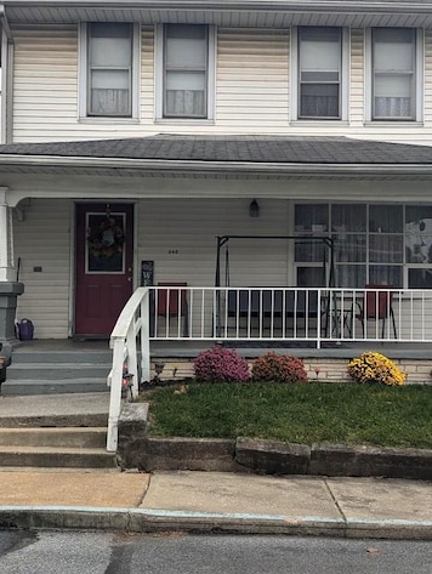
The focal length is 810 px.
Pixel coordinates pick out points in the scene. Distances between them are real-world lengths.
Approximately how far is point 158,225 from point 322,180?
3130 mm

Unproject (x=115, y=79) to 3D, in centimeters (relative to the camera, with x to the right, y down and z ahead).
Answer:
(-159, -330, 1290)

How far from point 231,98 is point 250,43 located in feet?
3.19

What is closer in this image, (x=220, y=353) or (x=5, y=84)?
(x=220, y=353)

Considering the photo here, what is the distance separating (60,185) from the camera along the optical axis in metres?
11.1

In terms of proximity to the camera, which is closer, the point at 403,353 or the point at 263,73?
the point at 403,353

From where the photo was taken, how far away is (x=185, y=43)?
12.9 meters

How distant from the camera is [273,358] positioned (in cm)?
1057

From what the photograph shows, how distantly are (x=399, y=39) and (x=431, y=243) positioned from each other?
3344 millimetres

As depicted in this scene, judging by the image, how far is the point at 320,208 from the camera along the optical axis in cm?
1302

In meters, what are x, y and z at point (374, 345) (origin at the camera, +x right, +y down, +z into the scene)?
(2.17, 0.79, 11.09)

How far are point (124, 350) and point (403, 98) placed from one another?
694 centimetres

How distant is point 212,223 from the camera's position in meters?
13.0

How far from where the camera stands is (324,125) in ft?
42.2

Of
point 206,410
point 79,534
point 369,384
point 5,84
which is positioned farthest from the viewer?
point 5,84

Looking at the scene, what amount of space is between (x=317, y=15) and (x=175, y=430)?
7335mm

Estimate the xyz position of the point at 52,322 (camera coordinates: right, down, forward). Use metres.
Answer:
(-2.53, 0.54, 12.85)

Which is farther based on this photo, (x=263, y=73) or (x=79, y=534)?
(x=263, y=73)

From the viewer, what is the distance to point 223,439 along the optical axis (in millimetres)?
7944

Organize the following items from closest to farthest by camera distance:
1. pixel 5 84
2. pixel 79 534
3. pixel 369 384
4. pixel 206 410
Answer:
pixel 79 534
pixel 206 410
pixel 369 384
pixel 5 84

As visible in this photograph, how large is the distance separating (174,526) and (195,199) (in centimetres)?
713

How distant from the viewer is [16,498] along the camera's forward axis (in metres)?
6.78

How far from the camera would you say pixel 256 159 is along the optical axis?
10.8m
